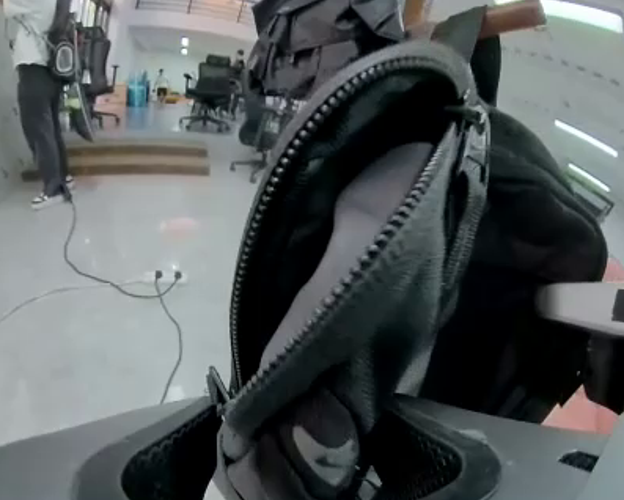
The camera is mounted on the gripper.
[request] Looking at this photo, is the spot at (x=206, y=296) or the spot at (x=324, y=491) farther from where the picture was taken?
a: the spot at (x=206, y=296) b: the spot at (x=324, y=491)
[reply] a
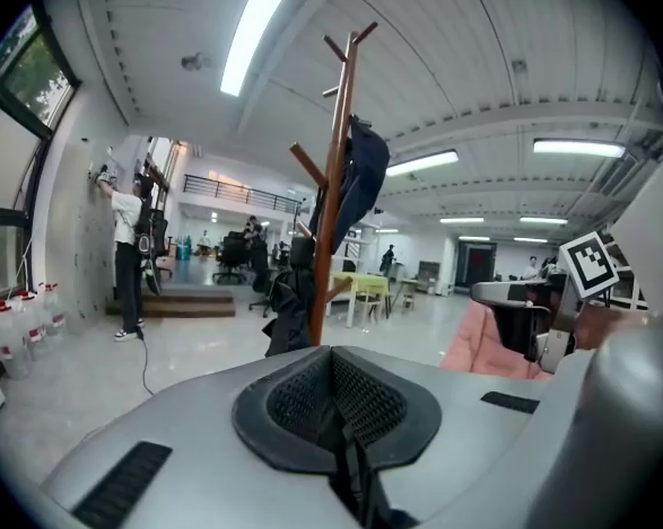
[request] Looking at this photo, is the spot at (x=258, y=309) or the coat rack near (x=331, y=222) farther from where the picture was taken?
a: the coat rack near (x=331, y=222) b: the spot at (x=258, y=309)
[reply] b
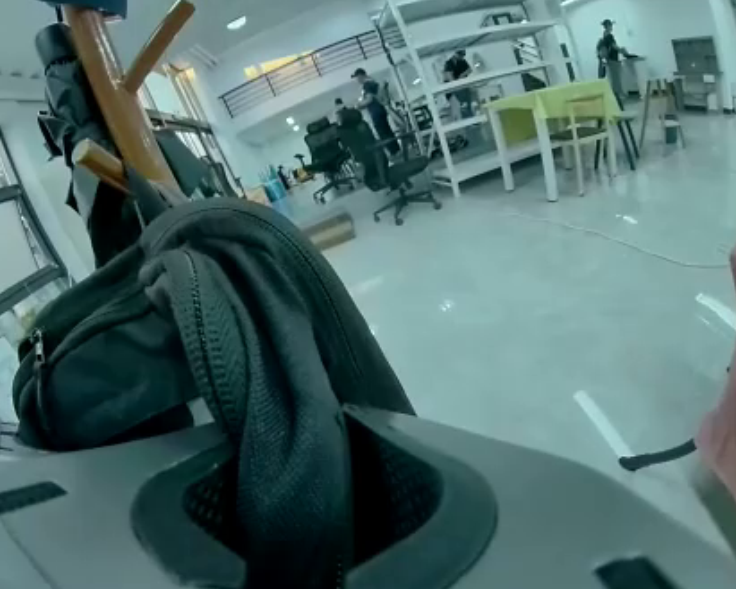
[request] Looking at this photo, is the spot at (x=428, y=287) or the backpack near (x=271, y=360) farther from where the picture was taken?
a: the spot at (x=428, y=287) b: the backpack near (x=271, y=360)
[reply] a
